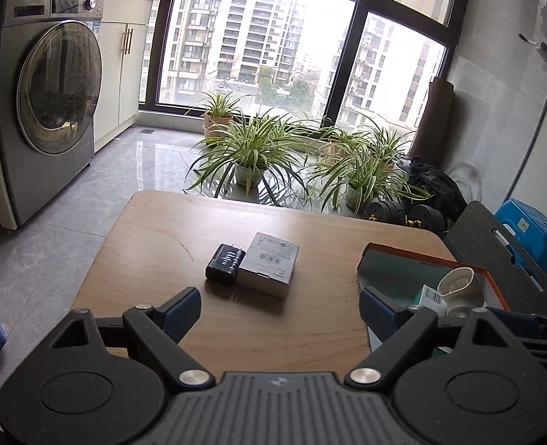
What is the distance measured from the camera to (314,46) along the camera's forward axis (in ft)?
5.071

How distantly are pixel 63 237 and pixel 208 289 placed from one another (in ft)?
2.586

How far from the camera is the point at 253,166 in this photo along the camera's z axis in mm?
1193

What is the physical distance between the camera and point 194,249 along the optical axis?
35.7 centimetres

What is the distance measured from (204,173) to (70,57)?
72.3 centimetres

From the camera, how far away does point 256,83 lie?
167.2 centimetres

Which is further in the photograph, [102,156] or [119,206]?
[102,156]

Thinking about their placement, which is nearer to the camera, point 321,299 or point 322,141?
point 321,299

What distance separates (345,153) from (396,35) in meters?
0.992

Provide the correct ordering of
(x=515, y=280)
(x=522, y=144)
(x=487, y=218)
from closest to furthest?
(x=515, y=280), (x=487, y=218), (x=522, y=144)

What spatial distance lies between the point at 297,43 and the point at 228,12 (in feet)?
1.550

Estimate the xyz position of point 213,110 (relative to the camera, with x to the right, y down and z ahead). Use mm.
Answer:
(-336, -620, 1494)

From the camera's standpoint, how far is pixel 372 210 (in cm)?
112.2

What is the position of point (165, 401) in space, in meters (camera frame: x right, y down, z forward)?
(-0.023, 0.038, 0.051)

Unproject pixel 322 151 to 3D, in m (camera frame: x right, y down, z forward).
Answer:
(0.271, -0.392, 1.547)

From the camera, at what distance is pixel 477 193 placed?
1.267 meters

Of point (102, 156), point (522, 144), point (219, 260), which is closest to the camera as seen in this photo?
point (219, 260)

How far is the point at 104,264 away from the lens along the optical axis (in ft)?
0.978

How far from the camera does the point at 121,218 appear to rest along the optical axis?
1.222 feet

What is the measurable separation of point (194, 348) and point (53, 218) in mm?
947

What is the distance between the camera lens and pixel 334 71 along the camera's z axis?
5.368ft

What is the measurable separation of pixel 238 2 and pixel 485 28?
153.8 cm

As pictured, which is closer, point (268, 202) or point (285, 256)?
point (285, 256)
